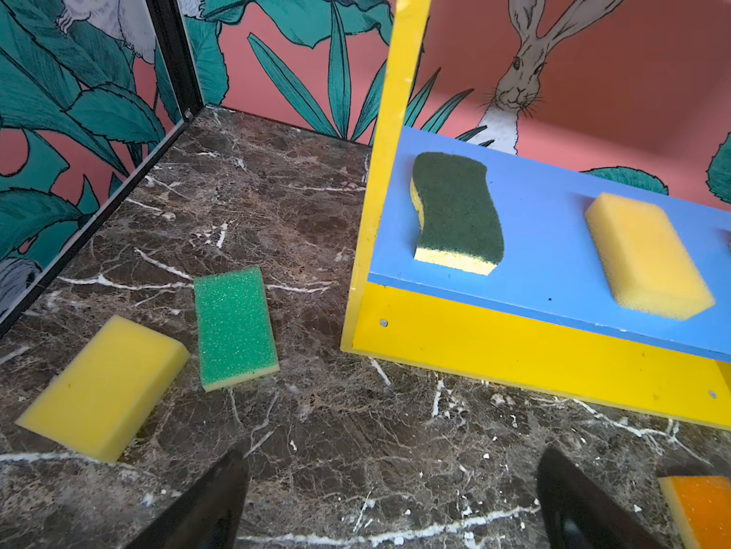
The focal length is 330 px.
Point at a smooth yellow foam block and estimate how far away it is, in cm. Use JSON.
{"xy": [105, 387], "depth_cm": 27.4}
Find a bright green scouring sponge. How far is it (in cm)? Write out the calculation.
Pixel: (235, 326)
Opposite edges: (220, 274), (241, 382)
Size in the image = √((241 - 220)² + (382 - 274)²) = 110 px
Physical size ≈ 11.6 cm
Distance = focal length · physical size / size in the image = 330 · 11.6 / 110 = 34.8 cm
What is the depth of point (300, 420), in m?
0.317
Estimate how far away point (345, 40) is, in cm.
49.3
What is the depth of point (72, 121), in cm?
38.9
